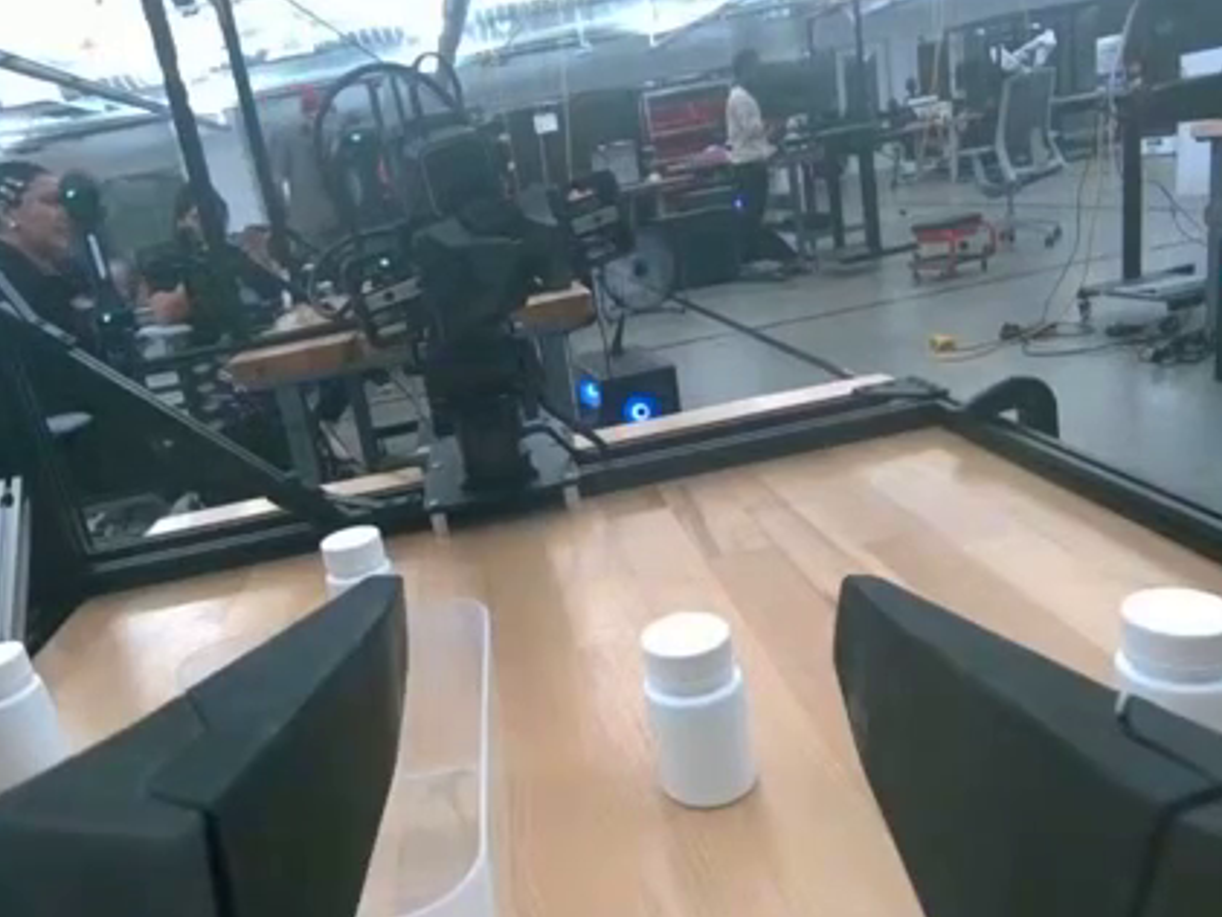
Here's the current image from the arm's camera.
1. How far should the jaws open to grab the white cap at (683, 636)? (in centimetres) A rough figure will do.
3 cm
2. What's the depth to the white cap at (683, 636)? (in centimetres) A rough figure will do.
38 cm
